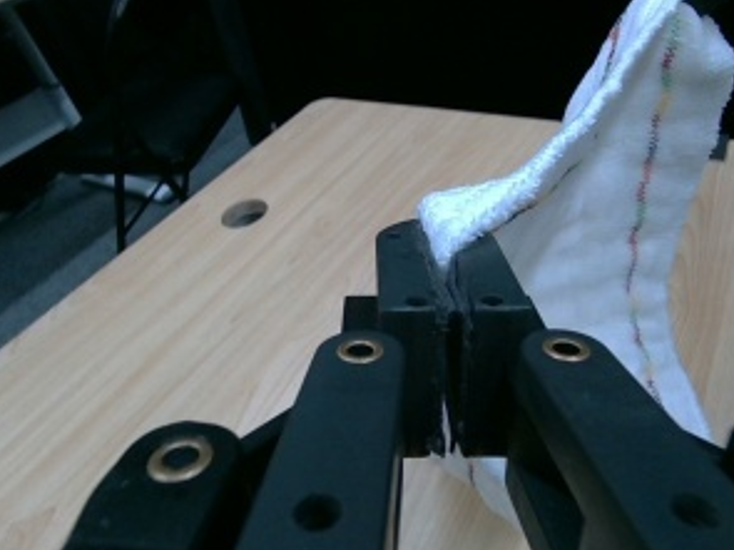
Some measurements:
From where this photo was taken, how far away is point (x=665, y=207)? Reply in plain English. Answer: The z-distance from the camera to point (x=665, y=207) is 16.0 cm.
